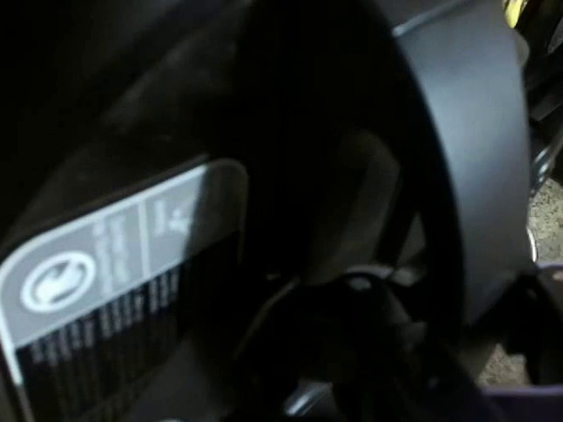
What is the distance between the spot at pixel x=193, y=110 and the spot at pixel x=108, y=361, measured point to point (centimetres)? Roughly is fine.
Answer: 5cm
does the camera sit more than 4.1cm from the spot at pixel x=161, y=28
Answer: yes
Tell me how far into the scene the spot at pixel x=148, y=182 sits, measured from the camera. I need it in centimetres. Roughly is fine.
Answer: 11cm
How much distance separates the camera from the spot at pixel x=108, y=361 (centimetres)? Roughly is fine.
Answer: 13cm
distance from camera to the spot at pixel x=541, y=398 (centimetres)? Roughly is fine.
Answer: 9cm
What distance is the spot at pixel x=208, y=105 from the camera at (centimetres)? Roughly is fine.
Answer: 11cm
